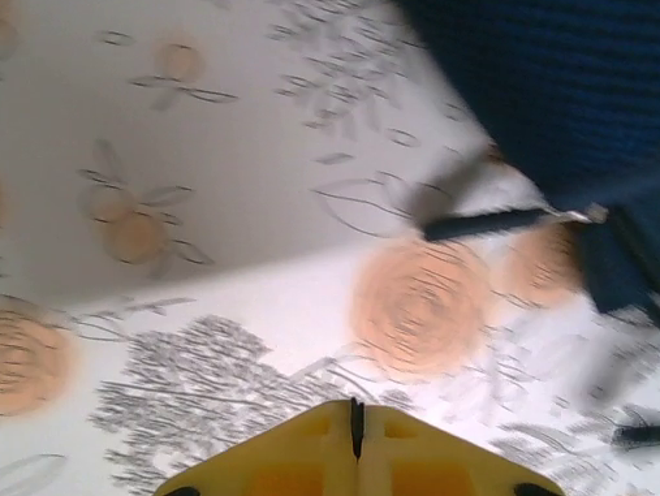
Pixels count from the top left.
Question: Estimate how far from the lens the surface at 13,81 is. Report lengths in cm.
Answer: 11.2

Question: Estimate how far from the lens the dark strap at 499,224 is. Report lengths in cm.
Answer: 12.6

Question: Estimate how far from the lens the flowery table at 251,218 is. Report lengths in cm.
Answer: 12.8

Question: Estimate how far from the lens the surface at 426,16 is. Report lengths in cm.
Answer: 11.9

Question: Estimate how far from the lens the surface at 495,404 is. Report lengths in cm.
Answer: 15.3

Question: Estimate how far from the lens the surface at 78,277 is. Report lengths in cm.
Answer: 12.2

